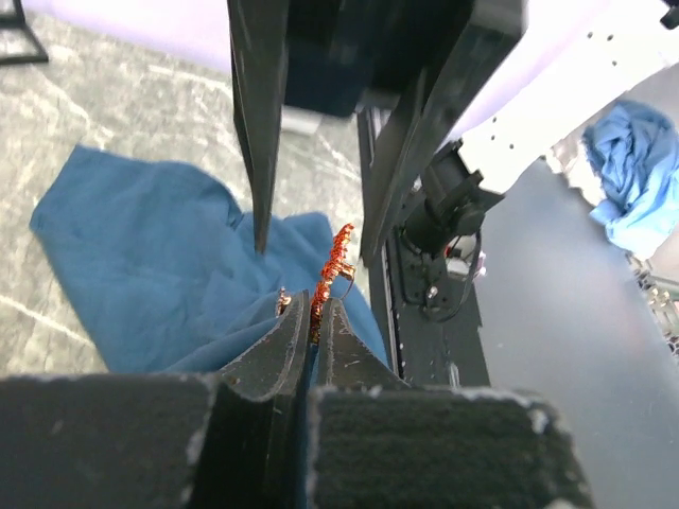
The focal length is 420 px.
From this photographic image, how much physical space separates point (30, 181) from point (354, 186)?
1.226 ft

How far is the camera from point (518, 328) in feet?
1.808

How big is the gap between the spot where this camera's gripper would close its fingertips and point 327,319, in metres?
0.033

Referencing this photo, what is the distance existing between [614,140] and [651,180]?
0.097 metres

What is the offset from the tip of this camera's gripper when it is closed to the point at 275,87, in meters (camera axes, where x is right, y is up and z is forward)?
(-0.017, 0.080, 0.003)

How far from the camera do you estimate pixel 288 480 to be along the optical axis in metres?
0.068

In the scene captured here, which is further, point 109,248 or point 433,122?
point 109,248

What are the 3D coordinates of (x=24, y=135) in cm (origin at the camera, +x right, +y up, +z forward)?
(-33.0, 12.8, 43.2)

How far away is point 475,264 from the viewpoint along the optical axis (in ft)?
1.845

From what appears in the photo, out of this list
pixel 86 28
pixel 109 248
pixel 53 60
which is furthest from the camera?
pixel 86 28

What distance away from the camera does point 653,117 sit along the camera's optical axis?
0.751 meters

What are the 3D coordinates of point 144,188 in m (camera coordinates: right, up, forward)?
(-0.206, 0.074, 0.441)

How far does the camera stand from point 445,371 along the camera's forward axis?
0.469 meters

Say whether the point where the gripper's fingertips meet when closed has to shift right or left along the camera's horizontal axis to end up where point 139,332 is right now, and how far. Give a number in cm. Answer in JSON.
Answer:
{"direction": "left", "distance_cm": 16.9}

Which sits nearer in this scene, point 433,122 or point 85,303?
point 433,122

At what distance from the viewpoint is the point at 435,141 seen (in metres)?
0.170

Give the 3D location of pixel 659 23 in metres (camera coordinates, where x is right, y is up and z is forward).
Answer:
(0.249, 0.181, 0.319)

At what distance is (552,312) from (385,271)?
26.7 centimetres

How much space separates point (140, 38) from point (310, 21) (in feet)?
1.896

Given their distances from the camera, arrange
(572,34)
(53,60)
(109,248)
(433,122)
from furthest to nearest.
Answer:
(572,34) → (53,60) → (109,248) → (433,122)

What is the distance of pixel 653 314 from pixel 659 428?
8.47 inches

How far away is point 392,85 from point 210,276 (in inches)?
11.23

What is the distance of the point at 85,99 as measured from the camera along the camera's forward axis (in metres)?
0.486

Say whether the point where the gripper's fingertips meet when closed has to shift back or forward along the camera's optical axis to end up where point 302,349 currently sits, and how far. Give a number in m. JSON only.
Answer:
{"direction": "back", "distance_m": 0.054}

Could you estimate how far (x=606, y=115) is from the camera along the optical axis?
2.477 ft

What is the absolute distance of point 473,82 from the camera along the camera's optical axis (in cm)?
15.3

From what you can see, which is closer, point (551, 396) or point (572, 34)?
point (551, 396)
